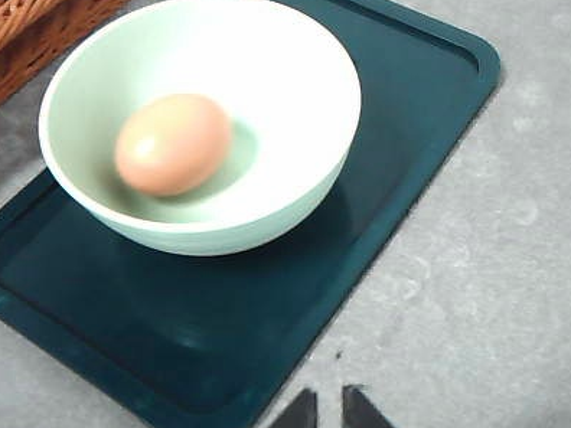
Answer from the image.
Given the spot at <531, 146> and the spot at <551, 13>, return the one closer to the camera.
A) the spot at <531, 146> B) the spot at <551, 13>
Answer: A) the spot at <531, 146>
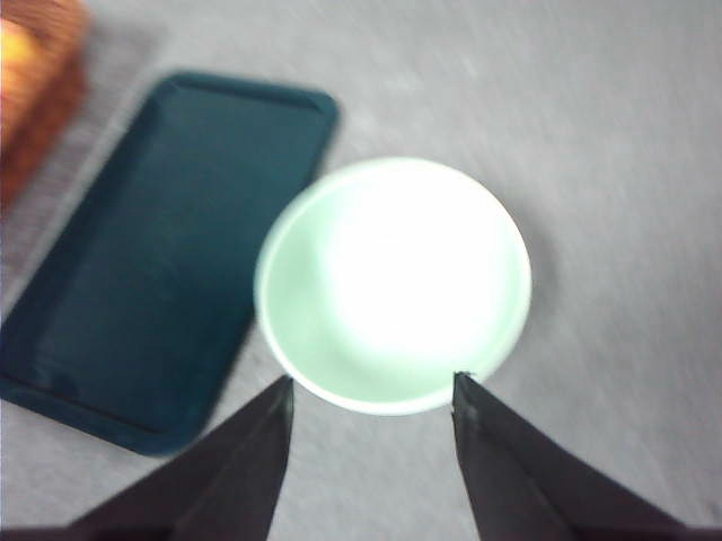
Given the spot at <335, 354> and the spot at <203, 490>, return the one closer to the camera.
A) the spot at <203, 490> B) the spot at <335, 354>
Answer: A) the spot at <203, 490>
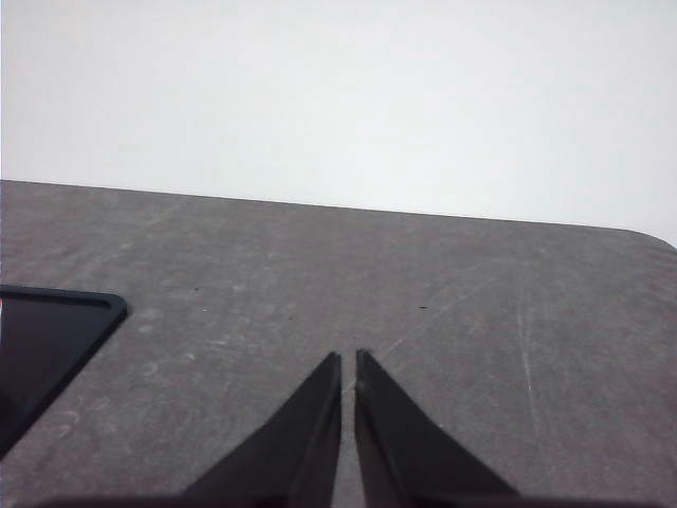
Given the spot at <299, 422> and the spot at <72, 350>, return the one closer to the camera.
A) the spot at <72, 350> B) the spot at <299, 422>
Answer: B) the spot at <299, 422>
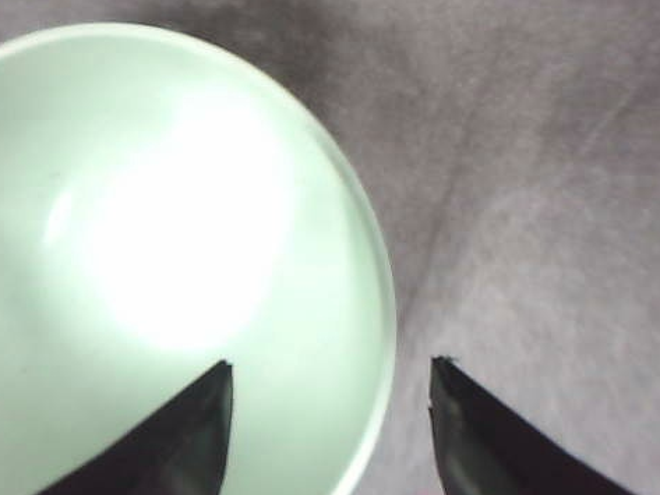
Given the spot at <56, 371> and the spot at <350, 357>, return the one closer to the camera.
A) the spot at <350, 357> B) the spot at <56, 371>
Answer: A) the spot at <350, 357>
